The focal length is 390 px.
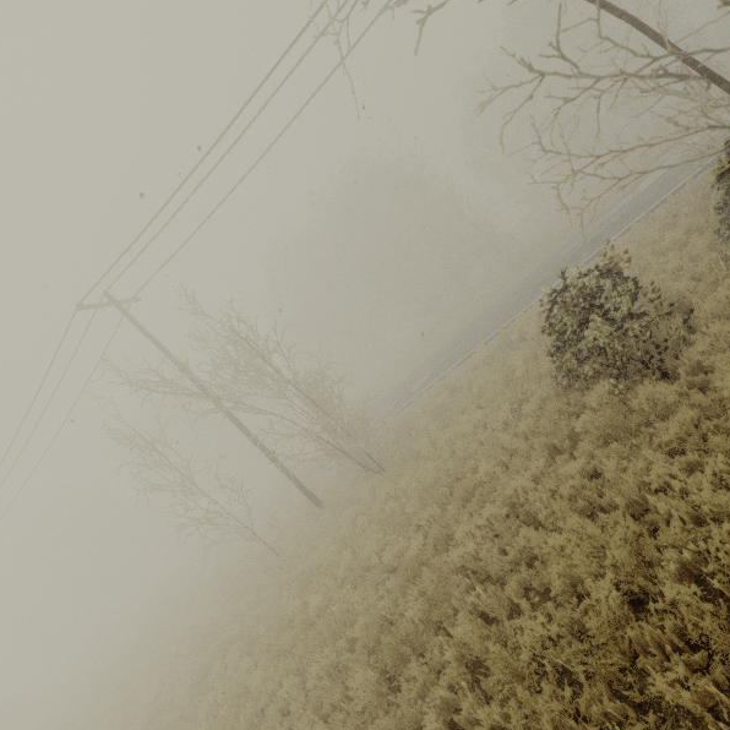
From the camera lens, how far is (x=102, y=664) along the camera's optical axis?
2566cm

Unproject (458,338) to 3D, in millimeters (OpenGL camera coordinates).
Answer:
(5541, 1550, -22897)

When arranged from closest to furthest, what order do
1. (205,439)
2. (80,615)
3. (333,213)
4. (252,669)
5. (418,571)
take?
1. (418,571)
2. (252,669)
3. (333,213)
4. (205,439)
5. (80,615)

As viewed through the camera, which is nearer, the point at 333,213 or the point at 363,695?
the point at 363,695

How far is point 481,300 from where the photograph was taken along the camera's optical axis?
2778cm

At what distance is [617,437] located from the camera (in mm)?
6693

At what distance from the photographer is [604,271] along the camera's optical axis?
7511mm

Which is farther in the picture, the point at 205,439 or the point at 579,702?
the point at 205,439

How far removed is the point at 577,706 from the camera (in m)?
3.86

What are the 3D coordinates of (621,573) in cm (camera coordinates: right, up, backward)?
(298, -242, -443)

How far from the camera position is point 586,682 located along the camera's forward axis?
4153mm

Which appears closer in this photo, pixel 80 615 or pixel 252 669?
pixel 252 669

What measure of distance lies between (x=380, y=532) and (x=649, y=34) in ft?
36.3

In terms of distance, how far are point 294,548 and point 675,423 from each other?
1252 cm

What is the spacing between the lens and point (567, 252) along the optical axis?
19.2 m

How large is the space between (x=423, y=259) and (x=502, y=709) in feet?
104

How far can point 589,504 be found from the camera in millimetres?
6305

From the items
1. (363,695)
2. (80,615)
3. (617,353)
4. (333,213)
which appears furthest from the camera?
(80,615)

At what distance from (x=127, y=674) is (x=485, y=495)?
20831mm

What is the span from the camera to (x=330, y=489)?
1913cm

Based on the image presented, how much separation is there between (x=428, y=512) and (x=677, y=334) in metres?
6.38
